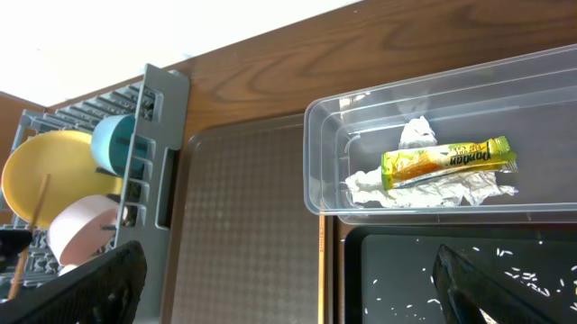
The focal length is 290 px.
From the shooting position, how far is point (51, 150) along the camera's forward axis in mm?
521

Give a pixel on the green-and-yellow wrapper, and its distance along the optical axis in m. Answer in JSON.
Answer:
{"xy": [449, 160], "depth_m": 0.319}

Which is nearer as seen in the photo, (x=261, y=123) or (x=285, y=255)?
(x=285, y=255)

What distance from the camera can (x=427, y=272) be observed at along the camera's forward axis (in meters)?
0.328

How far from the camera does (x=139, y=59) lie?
2.132ft

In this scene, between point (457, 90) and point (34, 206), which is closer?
point (457, 90)

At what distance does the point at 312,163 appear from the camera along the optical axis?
32.6 centimetres

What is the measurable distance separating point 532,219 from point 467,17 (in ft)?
0.858

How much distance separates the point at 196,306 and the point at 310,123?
349mm

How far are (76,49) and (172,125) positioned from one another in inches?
11.74

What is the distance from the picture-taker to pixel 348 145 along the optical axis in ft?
1.316

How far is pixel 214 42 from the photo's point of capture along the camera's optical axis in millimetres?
582

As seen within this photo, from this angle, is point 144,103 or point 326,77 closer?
point 326,77

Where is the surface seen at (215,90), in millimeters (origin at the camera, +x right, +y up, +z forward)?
(-138, 137, 571)

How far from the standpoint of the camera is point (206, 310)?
1.485 ft

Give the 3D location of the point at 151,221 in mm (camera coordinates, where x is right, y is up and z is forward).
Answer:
(-233, -106, 503)

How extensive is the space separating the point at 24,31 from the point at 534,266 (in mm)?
898

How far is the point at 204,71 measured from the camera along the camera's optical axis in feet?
1.973
